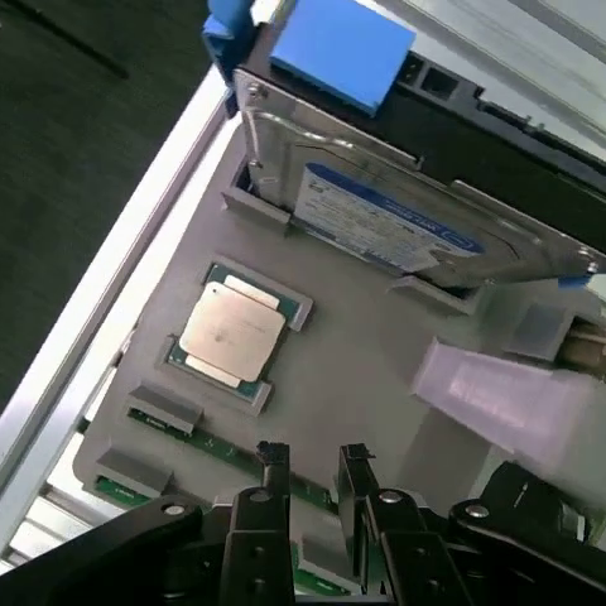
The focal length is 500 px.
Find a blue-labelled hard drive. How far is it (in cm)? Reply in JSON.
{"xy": [397, 221], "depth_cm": 15.8}
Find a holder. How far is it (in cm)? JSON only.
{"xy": [302, 311], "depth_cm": 24.6}
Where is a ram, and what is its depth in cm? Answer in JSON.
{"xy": [192, 436], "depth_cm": 23.9}
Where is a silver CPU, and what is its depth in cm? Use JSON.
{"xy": [230, 331], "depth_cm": 24.2}
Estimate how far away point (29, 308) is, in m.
1.090
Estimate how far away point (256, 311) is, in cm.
24.3
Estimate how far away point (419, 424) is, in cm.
26.0
